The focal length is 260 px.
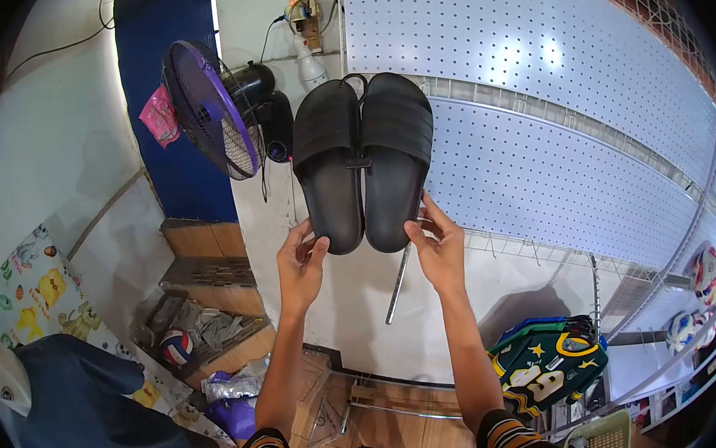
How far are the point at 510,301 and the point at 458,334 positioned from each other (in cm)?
92.8

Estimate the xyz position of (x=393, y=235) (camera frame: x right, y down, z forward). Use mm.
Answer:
(55, 18, 398)

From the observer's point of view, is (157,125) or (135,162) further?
(135,162)

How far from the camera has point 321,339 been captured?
51.43 inches

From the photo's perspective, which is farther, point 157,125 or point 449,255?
point 157,125

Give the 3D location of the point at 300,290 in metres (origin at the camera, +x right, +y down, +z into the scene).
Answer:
(-0.084, 0.096, 0.363)

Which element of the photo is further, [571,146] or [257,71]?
[257,71]

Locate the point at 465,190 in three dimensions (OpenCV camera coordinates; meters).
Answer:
(0.245, -0.079, 0.552)

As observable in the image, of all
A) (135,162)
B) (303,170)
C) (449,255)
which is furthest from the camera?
(135,162)

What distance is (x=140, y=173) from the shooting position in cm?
106.5

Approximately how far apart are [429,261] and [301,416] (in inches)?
47.82

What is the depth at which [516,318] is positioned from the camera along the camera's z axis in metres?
1.096

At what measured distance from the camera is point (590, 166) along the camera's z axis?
0.400m

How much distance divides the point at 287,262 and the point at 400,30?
0.469 m

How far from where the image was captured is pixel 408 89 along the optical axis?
1.165 ft

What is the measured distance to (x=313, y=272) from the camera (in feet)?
1.240

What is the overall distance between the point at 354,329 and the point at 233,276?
2.210ft

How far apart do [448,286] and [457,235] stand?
75mm

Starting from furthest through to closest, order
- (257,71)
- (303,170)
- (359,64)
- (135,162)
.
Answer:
1. (135,162)
2. (257,71)
3. (359,64)
4. (303,170)

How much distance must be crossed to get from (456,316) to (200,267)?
1.482 metres

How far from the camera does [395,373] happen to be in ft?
4.292

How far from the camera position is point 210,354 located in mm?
1100

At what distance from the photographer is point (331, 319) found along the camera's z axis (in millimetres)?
1195
